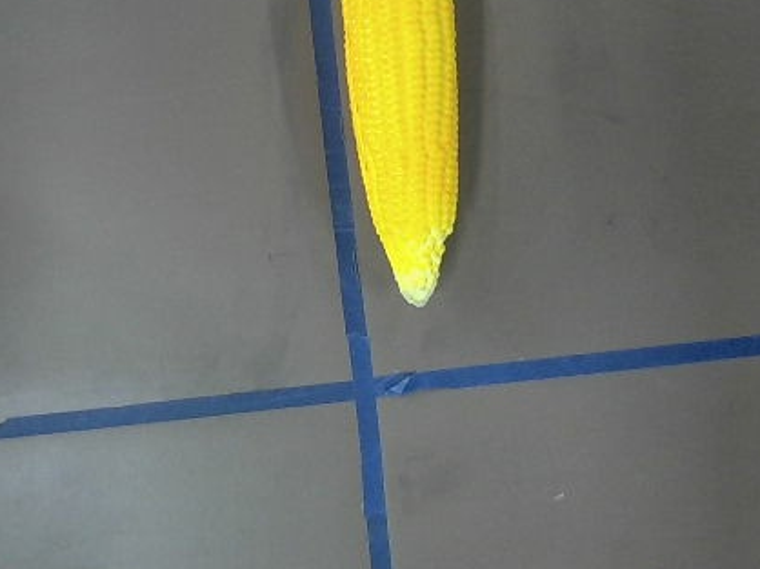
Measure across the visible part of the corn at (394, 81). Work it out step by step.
Actual span ≈ 4.5 cm
Edges: (348, 84), (456, 78)
Span in pixels = sqrt((456 - 348)^2 + (84 - 78)^2) = 108 px
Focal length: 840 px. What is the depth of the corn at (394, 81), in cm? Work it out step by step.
Depth = focal length * actual span / span in pixels = 840 * 4.5 / 108 = 35.0 cm
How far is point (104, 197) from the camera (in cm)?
40.0
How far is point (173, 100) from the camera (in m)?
0.395
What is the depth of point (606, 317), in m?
0.403
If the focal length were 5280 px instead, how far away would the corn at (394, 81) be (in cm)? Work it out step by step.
Depth = focal length * actual span / span in pixels = 5280 * 4.5 / 108 = 220.0 cm
